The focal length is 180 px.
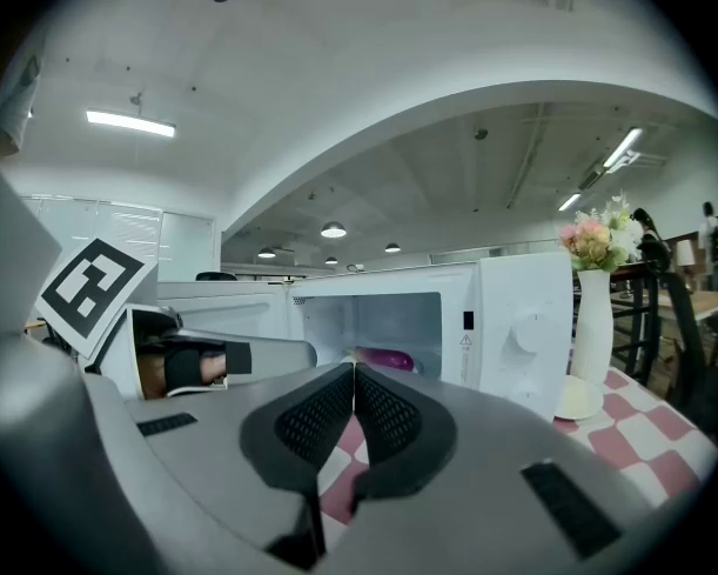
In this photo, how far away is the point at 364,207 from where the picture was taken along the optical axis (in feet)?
13.143

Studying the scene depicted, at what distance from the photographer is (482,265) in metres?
0.155

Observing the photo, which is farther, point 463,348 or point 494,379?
point 463,348

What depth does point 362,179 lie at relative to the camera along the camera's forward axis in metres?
3.041

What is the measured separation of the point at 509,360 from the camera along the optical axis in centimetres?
14.0

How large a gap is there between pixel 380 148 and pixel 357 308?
2790mm

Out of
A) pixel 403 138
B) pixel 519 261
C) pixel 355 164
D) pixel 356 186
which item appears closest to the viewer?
pixel 519 261

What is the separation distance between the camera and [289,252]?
5385mm

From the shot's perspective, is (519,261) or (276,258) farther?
(276,258)

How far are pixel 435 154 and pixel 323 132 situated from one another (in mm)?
2022

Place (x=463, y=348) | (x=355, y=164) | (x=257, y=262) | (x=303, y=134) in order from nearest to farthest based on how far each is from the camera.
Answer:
(x=463, y=348)
(x=303, y=134)
(x=355, y=164)
(x=257, y=262)

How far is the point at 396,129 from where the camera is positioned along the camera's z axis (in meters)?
1.024

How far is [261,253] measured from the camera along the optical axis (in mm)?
4648

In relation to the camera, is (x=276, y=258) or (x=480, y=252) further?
(x=276, y=258)

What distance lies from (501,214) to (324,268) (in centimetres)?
582.4

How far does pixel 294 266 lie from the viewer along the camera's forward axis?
582.3cm

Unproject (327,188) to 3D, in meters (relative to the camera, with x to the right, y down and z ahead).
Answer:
(-0.629, -1.953, 3.200)

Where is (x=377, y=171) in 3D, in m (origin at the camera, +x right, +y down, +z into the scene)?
(0.339, -2.077, 2.809)

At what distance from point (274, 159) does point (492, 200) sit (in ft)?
15.295

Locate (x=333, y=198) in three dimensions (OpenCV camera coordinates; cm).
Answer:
(-55.7, -192.0, 354.0)

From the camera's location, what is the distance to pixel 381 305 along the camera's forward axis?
1.746ft

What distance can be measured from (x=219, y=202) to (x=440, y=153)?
3.838 metres

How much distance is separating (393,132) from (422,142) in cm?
160.6
